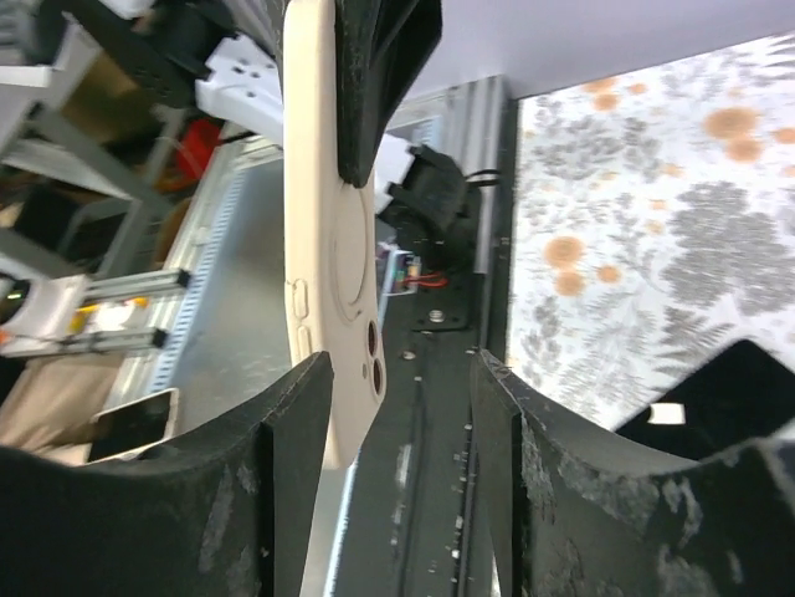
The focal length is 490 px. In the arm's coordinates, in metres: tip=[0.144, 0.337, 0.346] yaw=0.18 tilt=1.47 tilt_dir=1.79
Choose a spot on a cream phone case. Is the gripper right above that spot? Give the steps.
Cream phone case: at (329, 218)
Spot straight below the gripper: (560, 528)
Gap right in the picture ≈ -0.008 m
Gap up in the picture ≈ 0.037 m
Picture right, in the arm's axes = (cos(yaw), sin(yaw)) = (cos(0.18), sin(0.18)) = (0.984, 0.179)
Picture up, in the arm's axes = (-sin(yaw), cos(yaw)) = (-0.179, 0.984)
Move = gap right × picture right + gap up × picture up = -0.008 × (0.984, 0.179) + 0.037 × (-0.179, 0.984) = (-0.014, 0.035) m
Goal = tip + move = (0.144, 0.337) + (-0.014, 0.035) = (0.130, 0.372) m
Distance to move = √((-0.014)² + 0.035²) = 0.038 m
Lined up (within 0.02 m)? 0.038 ≥ 0.02, so no
